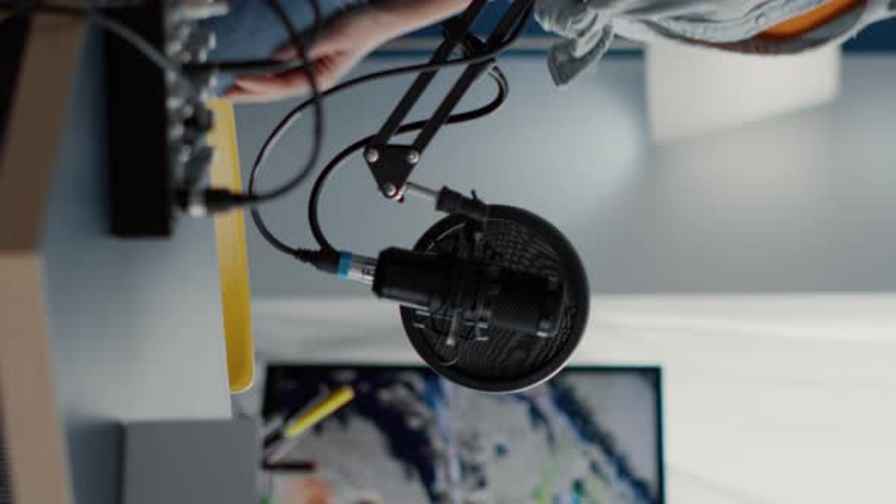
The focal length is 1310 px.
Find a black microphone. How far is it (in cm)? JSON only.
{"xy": [470, 292], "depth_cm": 109.4}
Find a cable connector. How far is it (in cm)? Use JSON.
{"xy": [342, 264], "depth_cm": 114.7}
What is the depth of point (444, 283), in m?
1.09
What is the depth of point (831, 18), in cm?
151.3
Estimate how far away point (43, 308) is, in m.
0.85
